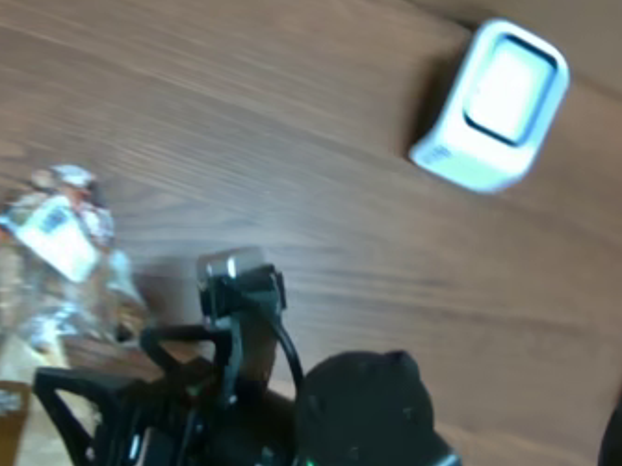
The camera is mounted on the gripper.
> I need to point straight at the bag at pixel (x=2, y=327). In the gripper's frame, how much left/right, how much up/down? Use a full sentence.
The in-plane displacement from the gripper axis to the bag at pixel (x=2, y=327) amounts to 17.1 cm to the left and 15.3 cm down.
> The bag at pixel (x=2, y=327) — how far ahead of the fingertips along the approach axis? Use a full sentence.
The remaining forward travel before the fingers are even with the bag at pixel (x=2, y=327) is 24.4 cm.
